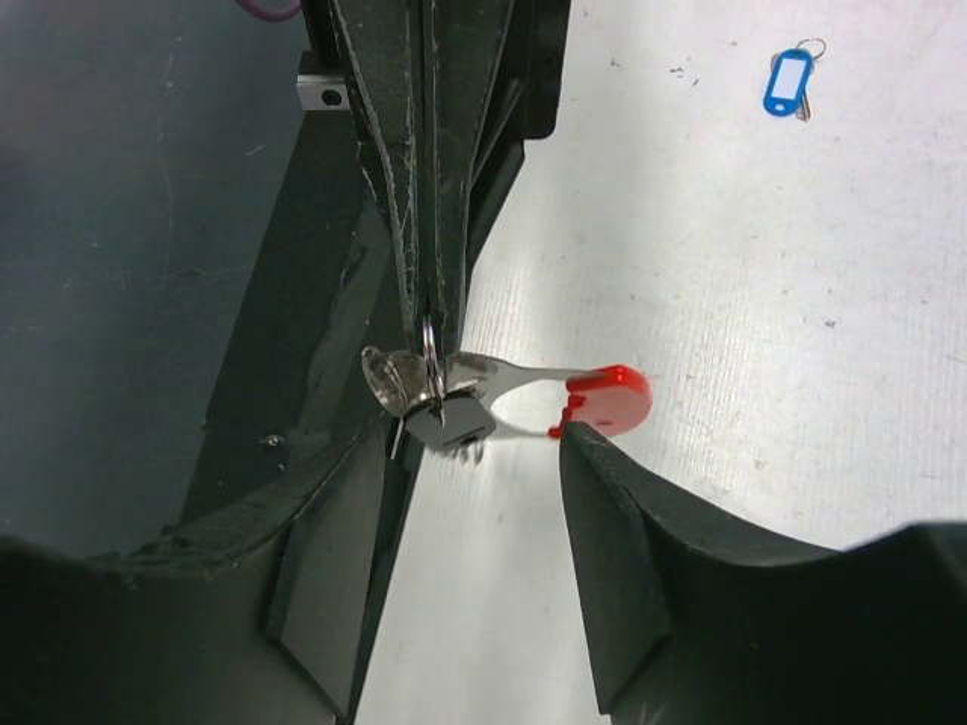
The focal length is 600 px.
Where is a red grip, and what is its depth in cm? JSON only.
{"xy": [609, 399], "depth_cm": 17.8}
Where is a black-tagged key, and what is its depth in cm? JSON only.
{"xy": [469, 423], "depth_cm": 15.4}
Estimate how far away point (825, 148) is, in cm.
37.2
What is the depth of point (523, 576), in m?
0.342
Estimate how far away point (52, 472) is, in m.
0.420
